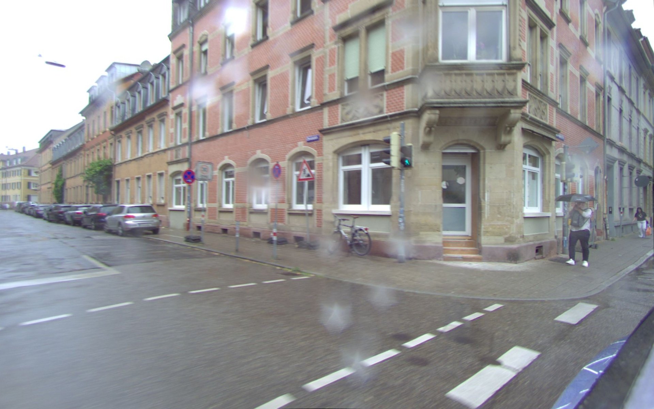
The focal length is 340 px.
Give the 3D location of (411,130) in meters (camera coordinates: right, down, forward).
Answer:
(2.35, -1.80, 8.98)

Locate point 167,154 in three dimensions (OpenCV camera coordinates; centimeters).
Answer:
(-946, -268, 2064)

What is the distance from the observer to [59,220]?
26762 millimetres

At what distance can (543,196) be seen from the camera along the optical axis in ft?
35.3

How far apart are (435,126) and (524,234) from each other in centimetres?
373

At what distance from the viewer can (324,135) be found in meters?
11.3

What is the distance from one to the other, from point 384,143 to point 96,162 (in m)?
30.7

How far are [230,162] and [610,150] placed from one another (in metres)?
18.5

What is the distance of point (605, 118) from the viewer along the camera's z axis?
15866mm

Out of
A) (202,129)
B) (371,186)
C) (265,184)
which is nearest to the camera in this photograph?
(371,186)

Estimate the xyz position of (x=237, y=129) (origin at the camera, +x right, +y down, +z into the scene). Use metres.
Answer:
(-3.82, -3.11, 15.26)

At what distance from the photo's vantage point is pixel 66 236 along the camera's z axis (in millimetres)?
14840

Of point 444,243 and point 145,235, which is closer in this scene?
point 444,243

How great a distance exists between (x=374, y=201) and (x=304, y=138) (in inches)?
138

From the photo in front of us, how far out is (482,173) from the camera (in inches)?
352

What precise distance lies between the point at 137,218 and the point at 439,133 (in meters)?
14.2

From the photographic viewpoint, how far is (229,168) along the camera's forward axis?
638 inches

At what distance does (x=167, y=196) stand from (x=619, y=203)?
2540 cm

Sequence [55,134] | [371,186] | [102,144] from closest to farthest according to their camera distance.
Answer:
1. [371,186]
2. [102,144]
3. [55,134]

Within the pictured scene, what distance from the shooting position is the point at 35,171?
69.0 m

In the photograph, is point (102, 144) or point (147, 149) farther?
point (102, 144)

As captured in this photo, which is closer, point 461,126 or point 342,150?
point 461,126

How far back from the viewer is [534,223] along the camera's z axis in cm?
970
